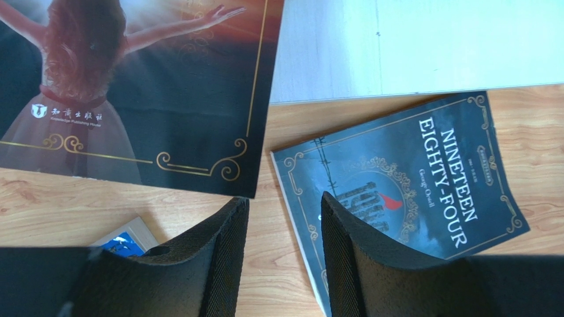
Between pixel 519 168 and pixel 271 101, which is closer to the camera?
pixel 271 101

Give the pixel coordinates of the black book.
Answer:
(133, 93)

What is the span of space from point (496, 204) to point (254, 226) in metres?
0.23

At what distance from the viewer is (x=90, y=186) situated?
8.58 inches

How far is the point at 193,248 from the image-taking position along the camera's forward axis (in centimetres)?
7.7

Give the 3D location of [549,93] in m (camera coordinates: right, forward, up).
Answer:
(0.280, 0.301, 0.072)

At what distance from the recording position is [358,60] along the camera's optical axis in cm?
18.8

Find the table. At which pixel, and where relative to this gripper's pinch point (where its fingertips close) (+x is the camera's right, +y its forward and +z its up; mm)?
[59,205], offset (-171, 65, -15)

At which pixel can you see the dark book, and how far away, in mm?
[410, 178], 253 mm

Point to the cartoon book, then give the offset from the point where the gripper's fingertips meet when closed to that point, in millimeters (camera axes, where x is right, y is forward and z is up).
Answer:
(124, 241), offset (-110, 46, -37)

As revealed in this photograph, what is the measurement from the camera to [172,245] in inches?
3.15

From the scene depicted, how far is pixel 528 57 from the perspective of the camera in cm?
21.4

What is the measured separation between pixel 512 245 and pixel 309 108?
0.889 ft

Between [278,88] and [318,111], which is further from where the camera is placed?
[318,111]

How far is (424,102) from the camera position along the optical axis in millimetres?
266

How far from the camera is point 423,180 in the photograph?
0.26m

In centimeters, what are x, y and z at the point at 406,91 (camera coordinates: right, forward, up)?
(8.3, 19.5, 4.8)

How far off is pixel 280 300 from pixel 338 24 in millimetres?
230

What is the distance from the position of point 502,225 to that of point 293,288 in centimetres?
20.4

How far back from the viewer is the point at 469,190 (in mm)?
264

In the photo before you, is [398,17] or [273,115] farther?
[273,115]
